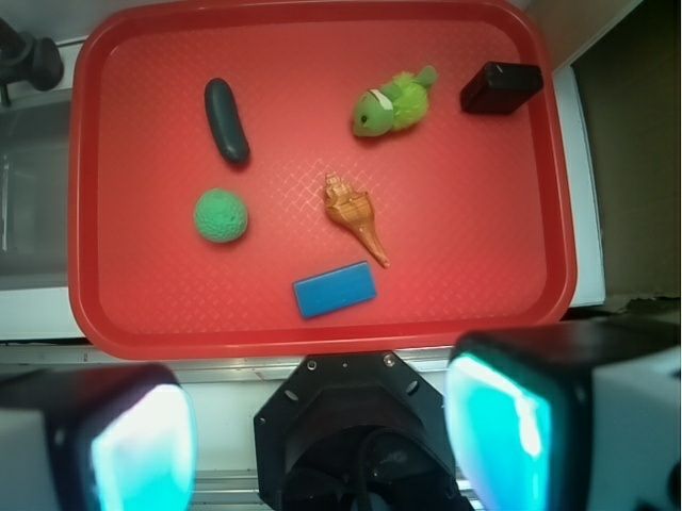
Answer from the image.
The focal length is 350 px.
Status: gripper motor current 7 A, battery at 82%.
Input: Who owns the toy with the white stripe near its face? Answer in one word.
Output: Unknown
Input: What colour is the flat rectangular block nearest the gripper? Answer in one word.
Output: Blue
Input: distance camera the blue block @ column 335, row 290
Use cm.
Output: 27.5 cm
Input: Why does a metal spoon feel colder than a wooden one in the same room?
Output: Metal conducts heat away from your hand faster than wood does.
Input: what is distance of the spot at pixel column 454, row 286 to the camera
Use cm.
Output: 29.2 cm
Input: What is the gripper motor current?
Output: The gripper motor current is 7 A.
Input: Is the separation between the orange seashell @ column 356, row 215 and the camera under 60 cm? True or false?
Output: true
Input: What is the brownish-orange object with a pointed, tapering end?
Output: A seashell
